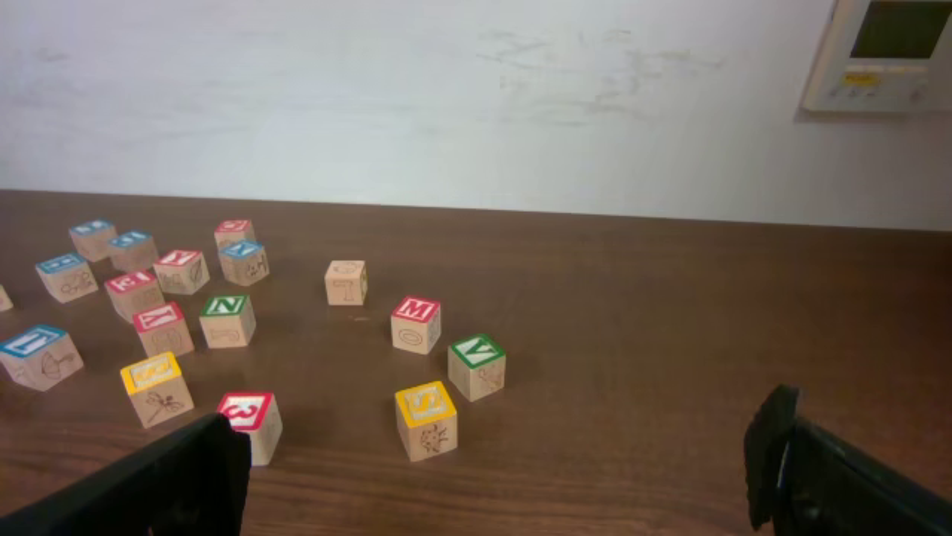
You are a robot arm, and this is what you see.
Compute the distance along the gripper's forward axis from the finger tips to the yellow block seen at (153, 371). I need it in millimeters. 181 mm
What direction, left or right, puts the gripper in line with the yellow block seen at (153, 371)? left
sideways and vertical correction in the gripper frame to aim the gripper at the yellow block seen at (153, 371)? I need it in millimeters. 207 mm to the left / 119 mm down
